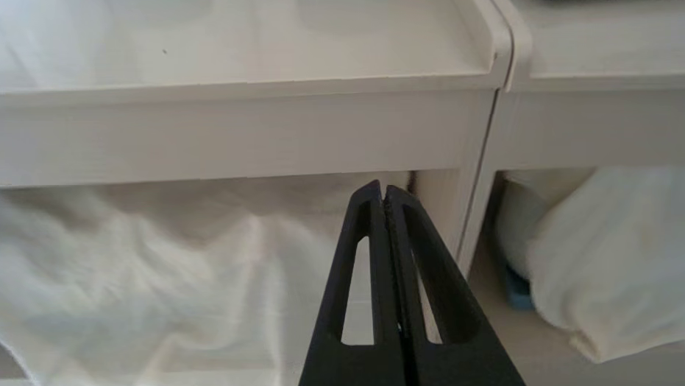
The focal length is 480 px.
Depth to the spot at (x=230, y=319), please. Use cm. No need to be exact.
71

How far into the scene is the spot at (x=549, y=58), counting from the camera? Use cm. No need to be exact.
40

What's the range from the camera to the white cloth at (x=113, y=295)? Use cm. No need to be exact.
71

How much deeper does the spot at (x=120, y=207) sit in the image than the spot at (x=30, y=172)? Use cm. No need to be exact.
24

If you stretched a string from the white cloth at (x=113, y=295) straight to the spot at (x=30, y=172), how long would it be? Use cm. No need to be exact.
32

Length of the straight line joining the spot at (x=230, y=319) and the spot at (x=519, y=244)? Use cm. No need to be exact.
47

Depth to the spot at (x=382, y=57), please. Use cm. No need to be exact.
41

